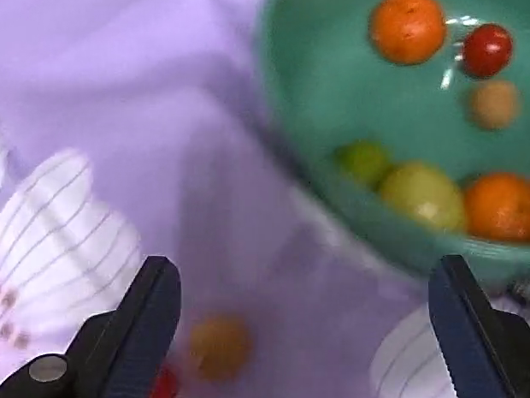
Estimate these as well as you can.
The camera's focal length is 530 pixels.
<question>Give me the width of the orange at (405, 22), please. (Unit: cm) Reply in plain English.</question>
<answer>4.3 cm</answer>
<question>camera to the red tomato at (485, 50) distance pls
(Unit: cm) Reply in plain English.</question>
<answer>Approximately 27.4 cm.</answer>
